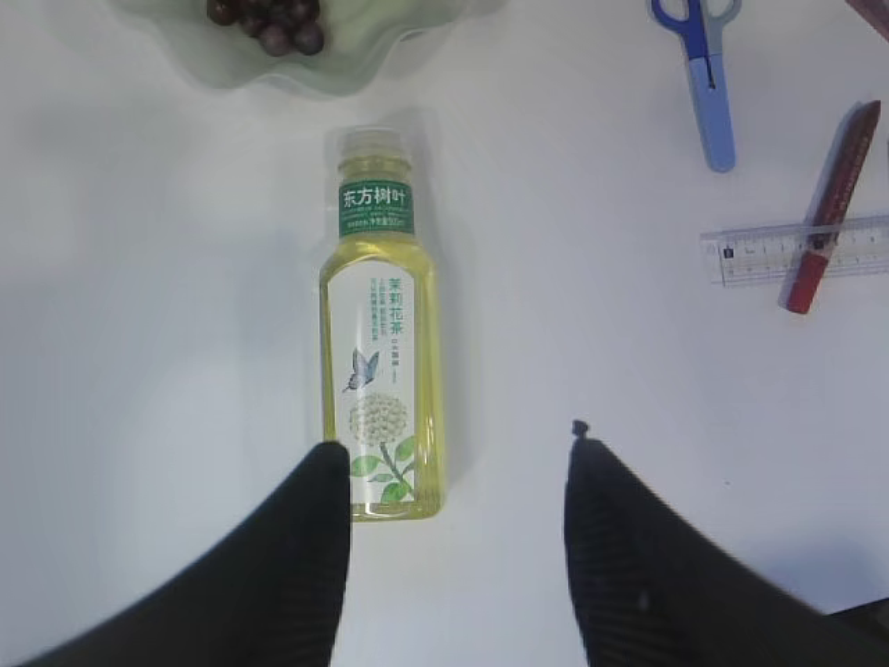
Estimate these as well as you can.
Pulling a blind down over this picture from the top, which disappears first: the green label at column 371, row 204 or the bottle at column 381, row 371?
The green label

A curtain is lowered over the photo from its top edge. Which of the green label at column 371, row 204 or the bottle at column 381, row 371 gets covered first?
The green label

